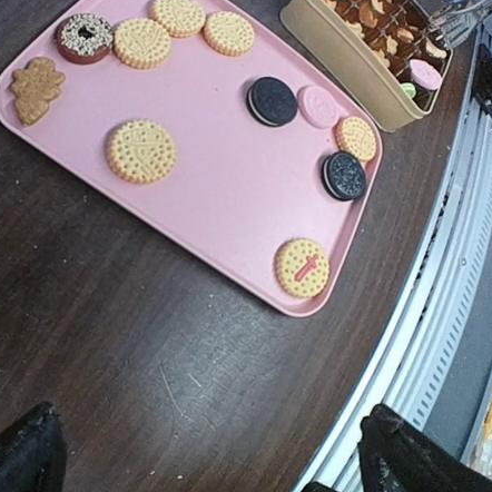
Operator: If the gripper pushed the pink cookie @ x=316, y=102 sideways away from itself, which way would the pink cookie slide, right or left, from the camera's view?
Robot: Right
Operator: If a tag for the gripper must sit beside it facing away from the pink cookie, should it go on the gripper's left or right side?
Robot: Left
